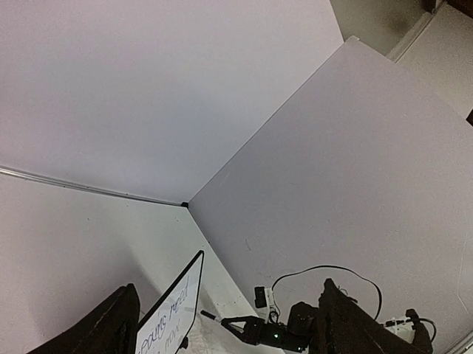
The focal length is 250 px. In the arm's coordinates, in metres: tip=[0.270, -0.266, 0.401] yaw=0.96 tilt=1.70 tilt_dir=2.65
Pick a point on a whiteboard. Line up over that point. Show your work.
Whiteboard: pixel (168, 322)
Going straight down, the gripper lands: below the picture
Error right in the picture ≈ 0.094 m
Error up in the picture ≈ 0.189 m
Picture right, in the arm's axes = (cos(yaw), sin(yaw)) = (cos(0.96), sin(0.96)) = (0.574, 0.819)
Picture up, in the arm's axes = (-sin(yaw), cos(yaw)) = (-0.819, 0.574)
Move = error right × picture right + error up × picture up = 0.094 × (0.574, 0.819) + 0.189 × (-0.819, 0.574) = (-0.101, 0.185) m
Goal = tip + move = (0.270, -0.266) + (-0.101, 0.185) = (0.169, -0.081) m
Distance to move = √((-0.101)² + 0.185²) = 0.211 m
Lined up to begin with (within 0.02 m)? 0.211 ≥ 0.02, so no
